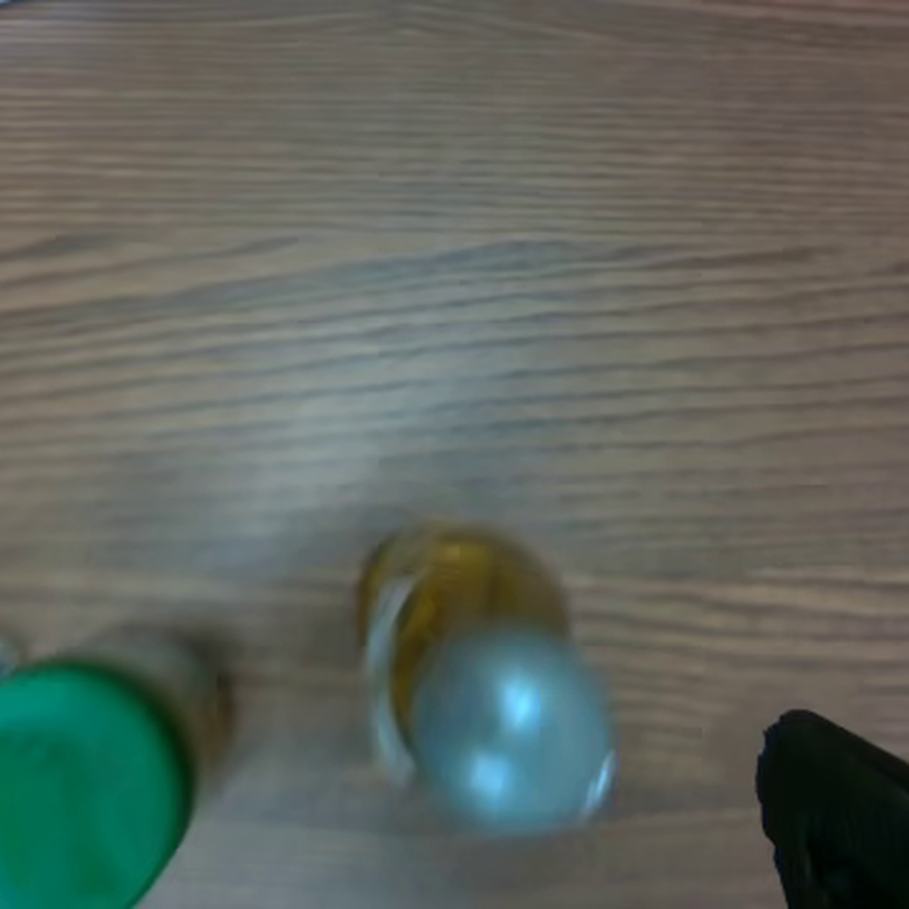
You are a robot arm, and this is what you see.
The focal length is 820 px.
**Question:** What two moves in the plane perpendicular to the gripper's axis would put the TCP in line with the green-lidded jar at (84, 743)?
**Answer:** left 2.8 in and down 3.0 in

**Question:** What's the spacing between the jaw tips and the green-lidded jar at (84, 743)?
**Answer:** 5.2 in

